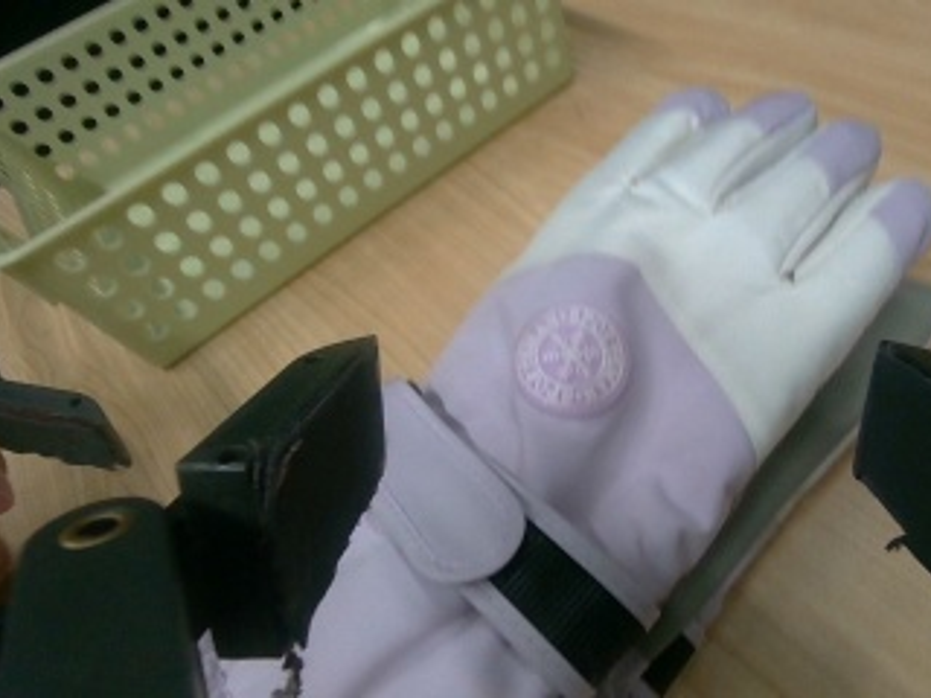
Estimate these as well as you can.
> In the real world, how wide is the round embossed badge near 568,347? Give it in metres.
0.027
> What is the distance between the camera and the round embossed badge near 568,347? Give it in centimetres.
15.5
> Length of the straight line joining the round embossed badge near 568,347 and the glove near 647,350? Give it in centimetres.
2.1
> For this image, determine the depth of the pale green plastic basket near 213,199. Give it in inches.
10.3
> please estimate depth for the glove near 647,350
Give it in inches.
6.3
